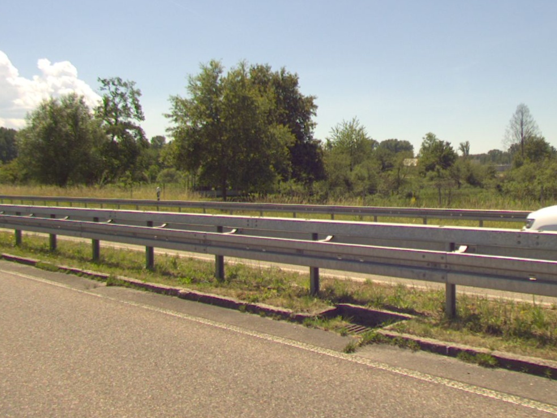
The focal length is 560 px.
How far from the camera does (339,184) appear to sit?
59.9 m

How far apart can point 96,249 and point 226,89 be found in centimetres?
2833

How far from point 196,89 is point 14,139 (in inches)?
1281

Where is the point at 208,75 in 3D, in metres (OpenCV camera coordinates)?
(-4.72, -9.01, 39.60)

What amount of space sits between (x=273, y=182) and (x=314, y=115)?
1835 cm

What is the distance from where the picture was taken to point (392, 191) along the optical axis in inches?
2508

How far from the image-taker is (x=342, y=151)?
68.6 meters

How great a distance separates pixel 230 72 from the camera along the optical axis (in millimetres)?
41065

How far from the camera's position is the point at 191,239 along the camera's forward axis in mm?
8683

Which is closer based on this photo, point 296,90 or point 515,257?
point 515,257

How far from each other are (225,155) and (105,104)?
46.1m

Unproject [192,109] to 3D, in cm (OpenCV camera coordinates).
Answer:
(-595, -685, 4053)

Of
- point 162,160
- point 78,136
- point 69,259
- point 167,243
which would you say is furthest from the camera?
point 78,136

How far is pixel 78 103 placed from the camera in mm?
66193

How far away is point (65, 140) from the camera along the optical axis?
2483 inches

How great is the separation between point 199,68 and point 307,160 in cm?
1712

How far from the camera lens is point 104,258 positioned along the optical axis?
11.4 meters

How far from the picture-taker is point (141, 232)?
9.68 m

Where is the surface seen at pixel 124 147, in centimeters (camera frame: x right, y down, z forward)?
(-1998, -800, 7745)

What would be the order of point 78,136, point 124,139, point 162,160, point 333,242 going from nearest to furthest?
1. point 333,242
2. point 162,160
3. point 78,136
4. point 124,139

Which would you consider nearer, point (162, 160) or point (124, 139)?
point (162, 160)

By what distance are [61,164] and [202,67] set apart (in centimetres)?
2890

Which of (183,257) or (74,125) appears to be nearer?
(183,257)
